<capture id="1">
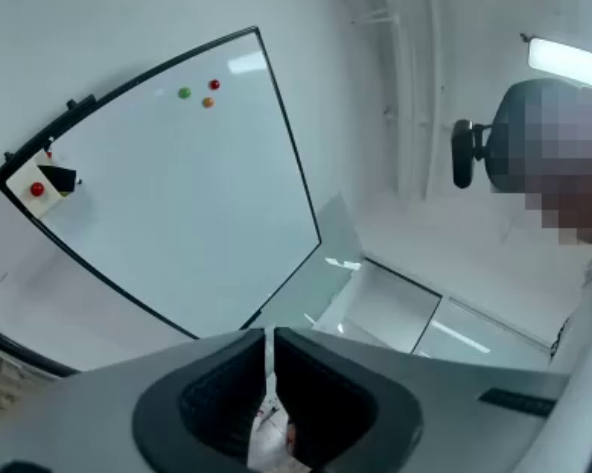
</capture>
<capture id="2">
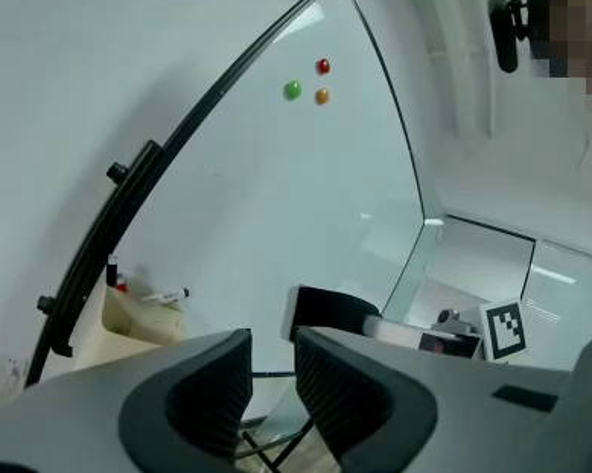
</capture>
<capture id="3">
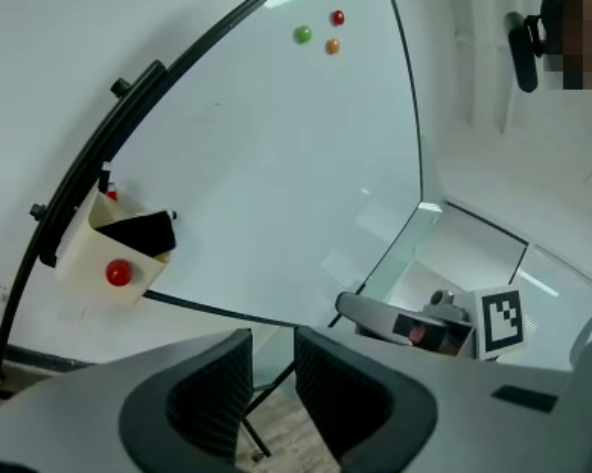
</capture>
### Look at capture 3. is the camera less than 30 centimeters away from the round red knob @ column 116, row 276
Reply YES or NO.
YES

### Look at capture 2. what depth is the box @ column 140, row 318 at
Roughly 23.8 centimeters

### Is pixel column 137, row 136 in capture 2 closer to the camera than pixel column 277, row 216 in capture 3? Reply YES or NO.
YES

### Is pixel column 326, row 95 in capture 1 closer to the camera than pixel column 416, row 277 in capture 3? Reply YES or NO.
YES

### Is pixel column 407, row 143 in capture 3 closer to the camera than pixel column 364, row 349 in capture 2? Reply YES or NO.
NO

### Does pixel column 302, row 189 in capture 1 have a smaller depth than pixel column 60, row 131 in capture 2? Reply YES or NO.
NO

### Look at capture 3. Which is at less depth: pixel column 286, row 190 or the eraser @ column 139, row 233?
The eraser @ column 139, row 233

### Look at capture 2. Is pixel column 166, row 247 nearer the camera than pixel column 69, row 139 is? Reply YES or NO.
NO

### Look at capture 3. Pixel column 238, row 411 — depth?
Roughly 9.7 centimeters

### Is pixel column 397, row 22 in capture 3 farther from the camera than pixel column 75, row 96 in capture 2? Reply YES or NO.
YES

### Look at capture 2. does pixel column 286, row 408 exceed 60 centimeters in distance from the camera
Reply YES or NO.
YES

